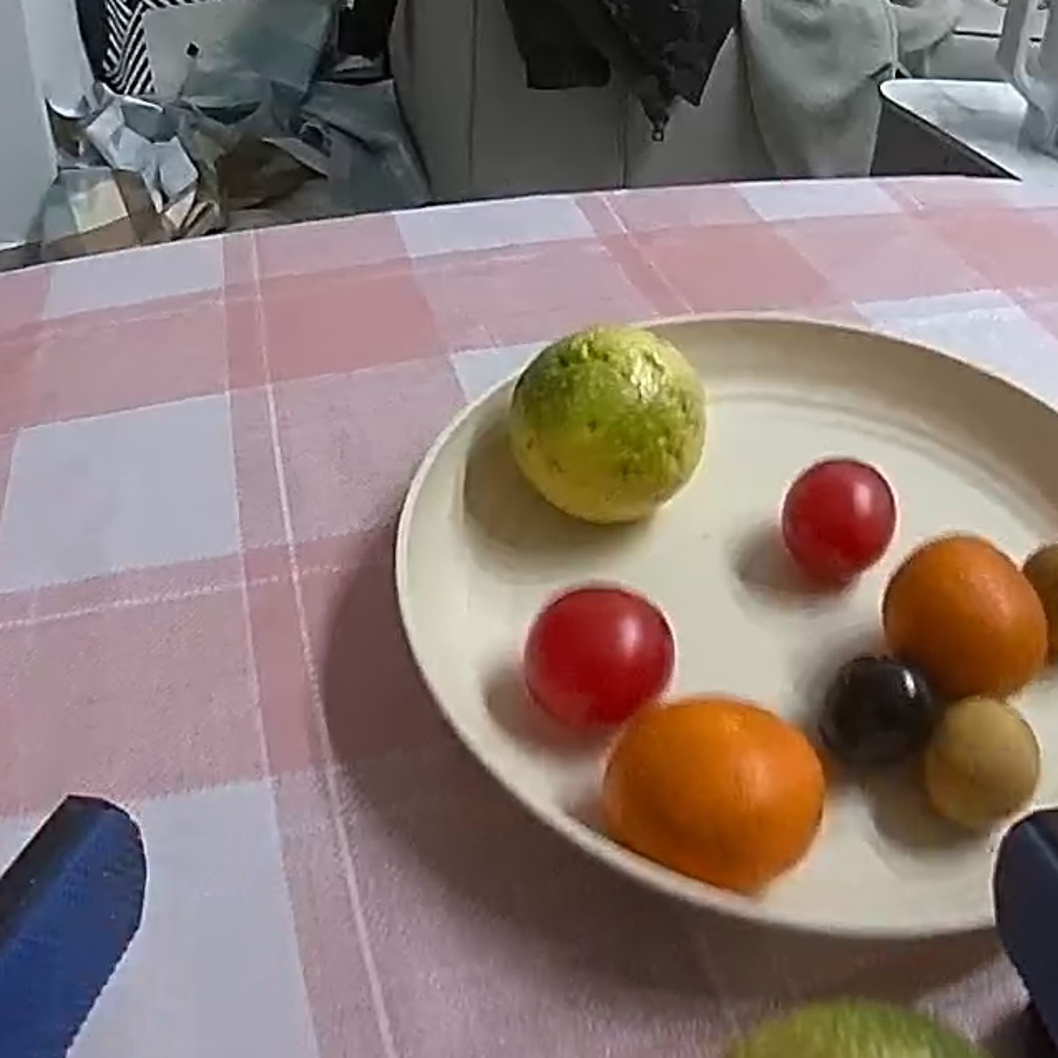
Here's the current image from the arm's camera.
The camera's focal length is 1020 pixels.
1. If my eyes are on the dark plum and I'm where the camera is, should I glance right or left to spot the yellow-green fruit seen at (607, 424)?
Left.
2. If the gripper ignored the item closer to the image's top edge, which of the yellow-green fruit seen at (607, 424) or the dark plum would it pick?
The dark plum.
3. If the robot visits the dark plum first and then the yellow-green fruit seen at (607, 424), which way does it travel between them, left or right?
Left.
4. Pulling a blind down over this picture from the top, which disappears first: the yellow-green fruit seen at (607, 424) or the dark plum?
The yellow-green fruit.
